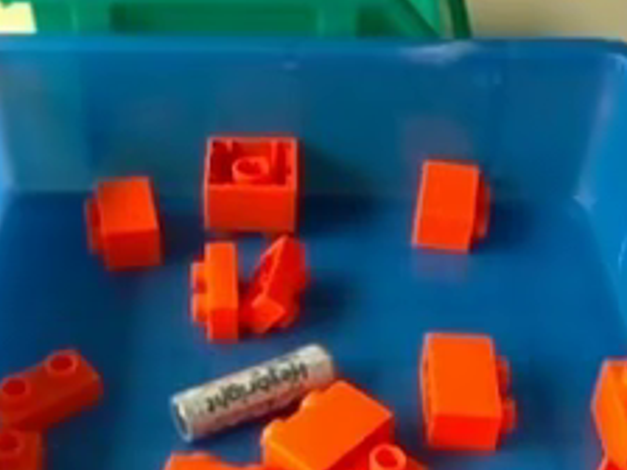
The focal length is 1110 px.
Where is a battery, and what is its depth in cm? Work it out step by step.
Location: (272, 384)
Edge pixels: (175, 422), (330, 365)
Size in the image = √((330 − 175)² + (422 − 365)²) = 165 px
True size ≈ 4.5 cm
Distance = focal length × true size / size in the image = 1110 × 4.5 / 165 = 30.3 cm
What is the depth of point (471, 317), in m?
0.328
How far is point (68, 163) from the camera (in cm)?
37.8
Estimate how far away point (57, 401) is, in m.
0.295
